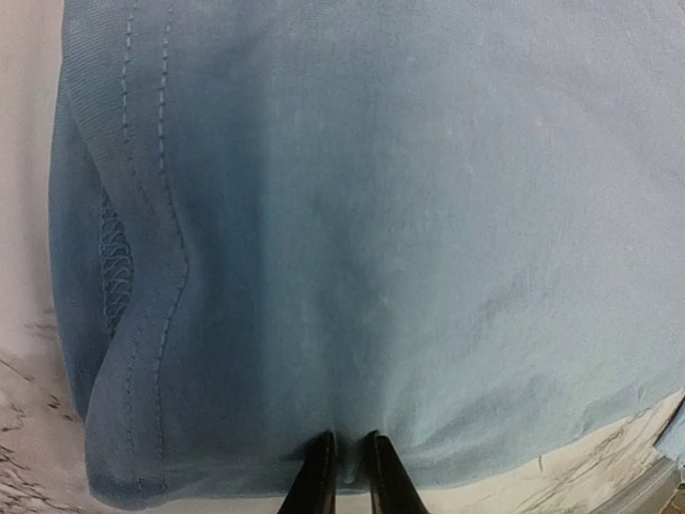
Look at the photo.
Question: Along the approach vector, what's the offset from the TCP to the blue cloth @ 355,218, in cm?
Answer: 1.2 centimeters.

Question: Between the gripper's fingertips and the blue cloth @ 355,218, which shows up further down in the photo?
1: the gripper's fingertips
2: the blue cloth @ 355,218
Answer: 1

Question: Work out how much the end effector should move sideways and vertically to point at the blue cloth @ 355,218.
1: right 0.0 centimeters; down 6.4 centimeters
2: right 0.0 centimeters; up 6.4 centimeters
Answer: 2

